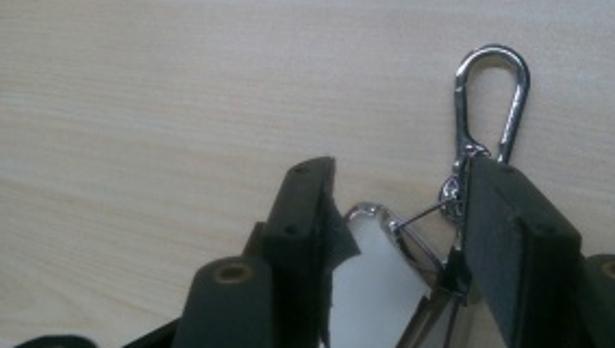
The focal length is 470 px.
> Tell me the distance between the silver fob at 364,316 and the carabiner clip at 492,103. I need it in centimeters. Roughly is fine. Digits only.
7
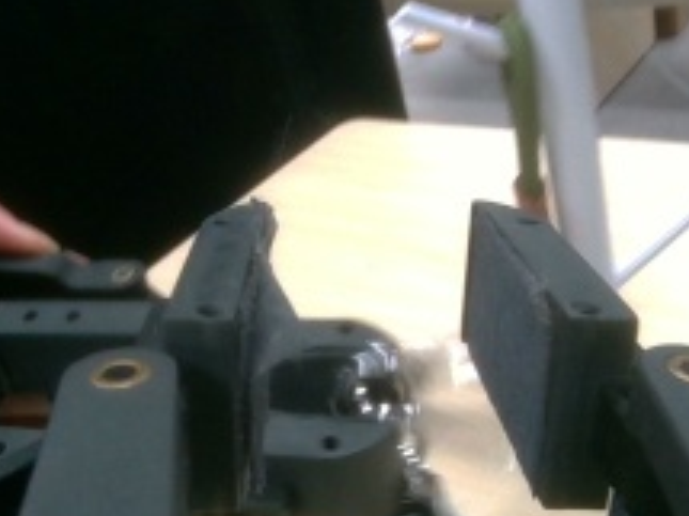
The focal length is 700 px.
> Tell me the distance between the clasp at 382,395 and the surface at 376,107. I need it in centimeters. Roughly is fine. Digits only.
126
